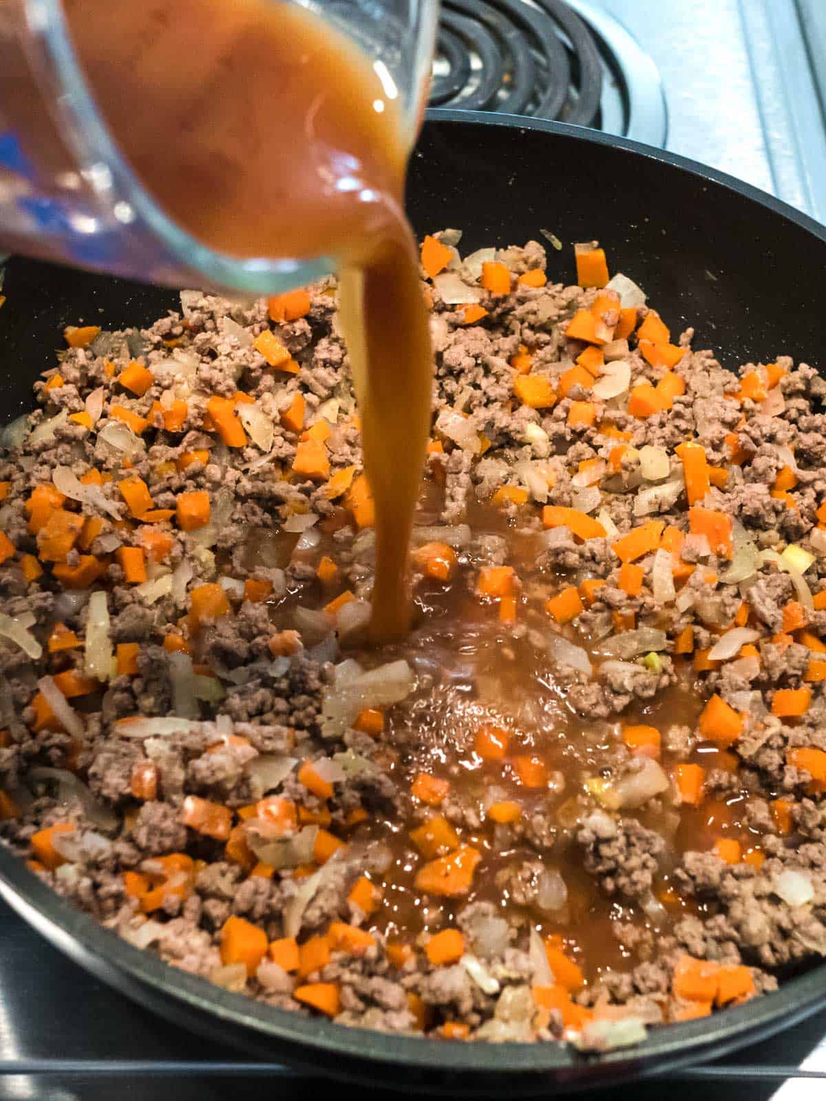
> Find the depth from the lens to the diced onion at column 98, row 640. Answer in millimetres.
Roughly 420 millimeters.
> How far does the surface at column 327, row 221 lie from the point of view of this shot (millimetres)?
Roughly 340 millimeters.
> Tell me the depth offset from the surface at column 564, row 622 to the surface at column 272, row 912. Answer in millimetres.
Roughly -72 millimeters.
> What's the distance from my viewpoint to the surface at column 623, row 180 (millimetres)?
Roughly 471 millimeters.
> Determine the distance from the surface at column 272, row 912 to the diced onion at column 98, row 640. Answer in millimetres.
Roughly 99 millimeters.
